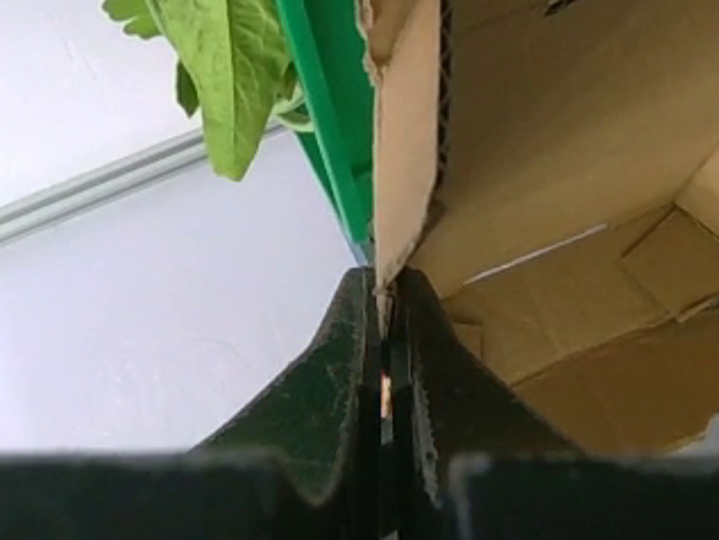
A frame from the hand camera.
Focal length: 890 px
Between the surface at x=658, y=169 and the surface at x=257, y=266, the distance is 796 mm.
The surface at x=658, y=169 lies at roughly 172 mm from the camera.
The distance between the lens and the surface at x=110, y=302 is 948 mm.
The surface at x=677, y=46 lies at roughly 123 mm from the camera.
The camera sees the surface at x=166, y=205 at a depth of 984 mm.
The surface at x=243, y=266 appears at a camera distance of 952 mm.
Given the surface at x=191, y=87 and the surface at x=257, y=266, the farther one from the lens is the surface at x=257, y=266.
